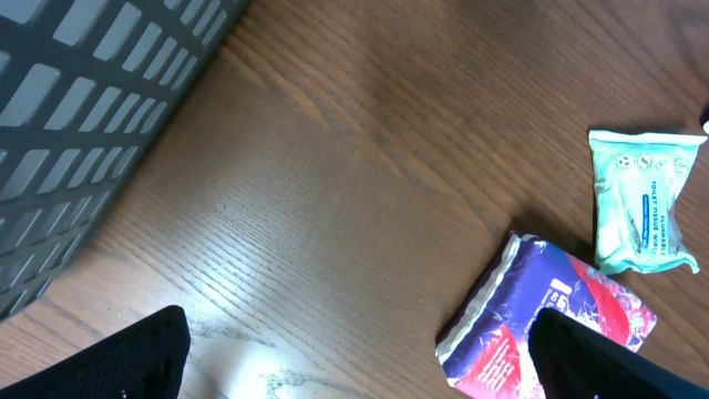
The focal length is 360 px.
<question>Does the green packet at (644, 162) appear on the left or right relative to the tool tip?</question>
<answer>right</answer>
<question>fingertips to the green packet, forward component along the gripper's pointing direction only? Report lengths in cm. Digits only.</question>
<answer>21.5</answer>
